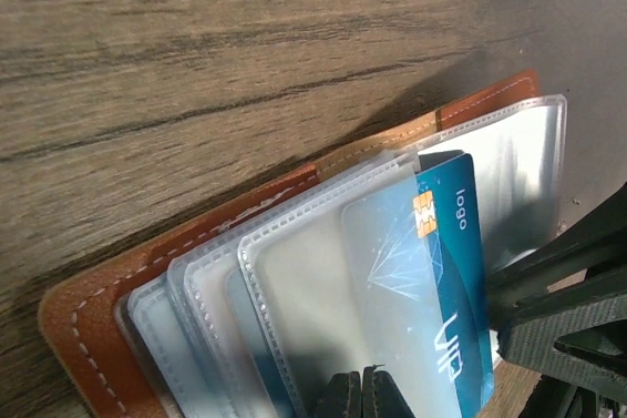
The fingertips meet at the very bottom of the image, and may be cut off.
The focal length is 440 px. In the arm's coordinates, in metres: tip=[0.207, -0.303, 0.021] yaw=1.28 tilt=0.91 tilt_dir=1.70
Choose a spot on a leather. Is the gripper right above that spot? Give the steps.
Leather: at (80, 327)
Spot straight below the gripper: (312, 378)
Gap right in the image ≈ -0.048 m
Gap up in the image ≈ 0.025 m
Image right, in the arm's axes = (cos(yaw), sin(yaw)) = (cos(1.28), sin(1.28)) = (0.287, 0.958)
Image up, in the arm's axes = (-sin(yaw), cos(yaw)) = (-0.958, 0.287)
Move = gap right × image right + gap up × image up = -0.048 × (0.287, 0.958) + 0.025 × (-0.958, 0.287) = (-0.038, -0.039) m
New position = tip + move = (0.207, -0.303) + (-0.038, -0.039) = (0.169, -0.342) m
Distance to move = √((-0.038)² + (-0.039)²) = 0.054 m
Lined up (within 0.02 m)? 0.054 ≥ 0.02, so no
